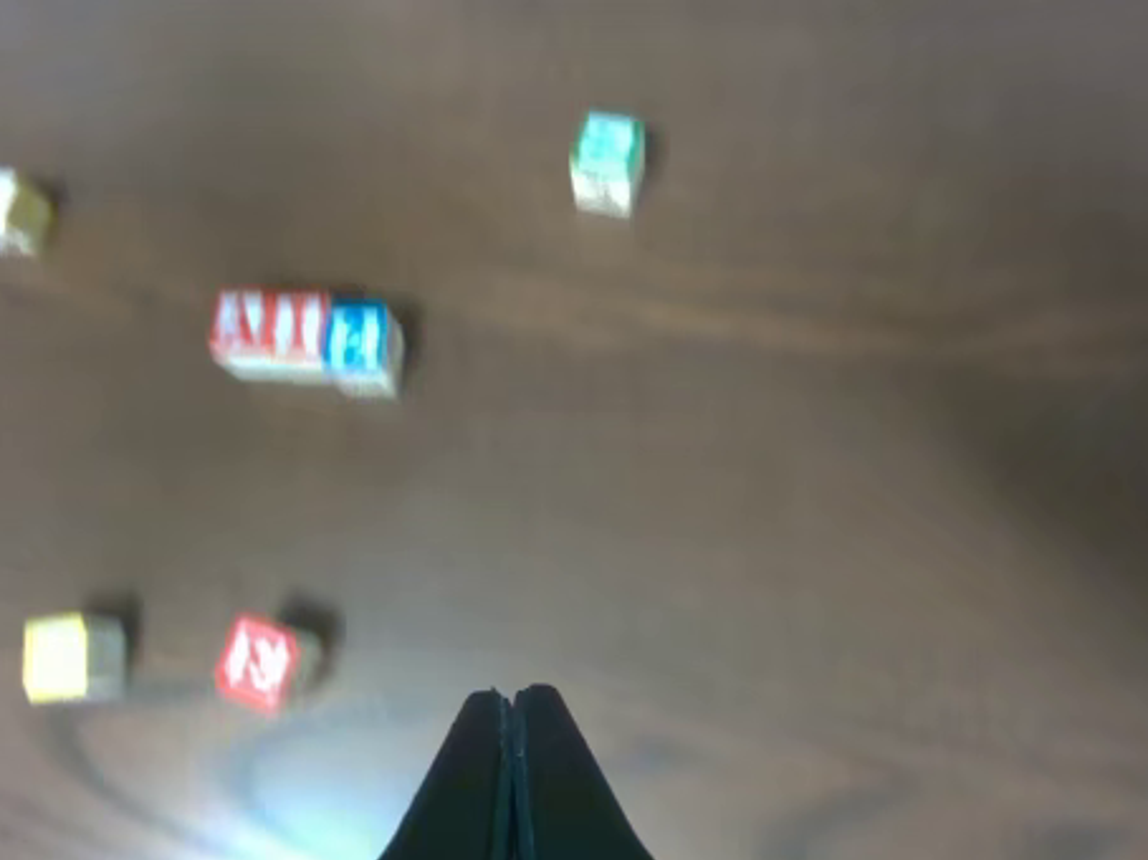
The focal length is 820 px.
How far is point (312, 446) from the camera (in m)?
0.406
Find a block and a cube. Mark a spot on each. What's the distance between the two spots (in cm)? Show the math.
Block: at (72, 641), depth: about 36.6 cm
Cube: at (605, 155), depth: about 38.6 cm
Gap in the image plane: about 33.0 cm
Depth gap = 38.6 - 36.6 = 2.0 cm
Distance = sqrt(gap in the image plane^2 + depth gap^2) = sqrt(33.0^2 + 2.0^2) = 33.1 cm
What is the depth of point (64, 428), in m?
0.435
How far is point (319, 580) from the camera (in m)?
0.386
